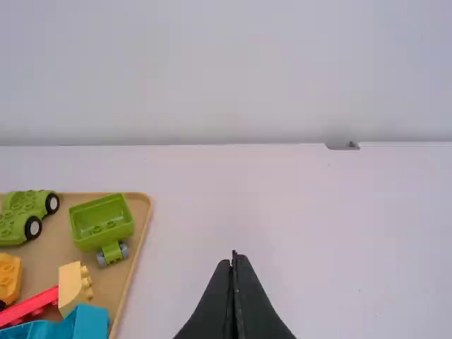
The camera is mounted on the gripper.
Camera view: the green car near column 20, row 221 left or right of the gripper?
left
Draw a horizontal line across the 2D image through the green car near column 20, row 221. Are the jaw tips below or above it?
below
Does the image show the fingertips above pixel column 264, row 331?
yes
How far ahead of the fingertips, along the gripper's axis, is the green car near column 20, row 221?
8 in
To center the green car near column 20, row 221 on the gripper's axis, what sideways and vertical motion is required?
10 in to the left, 5 in down
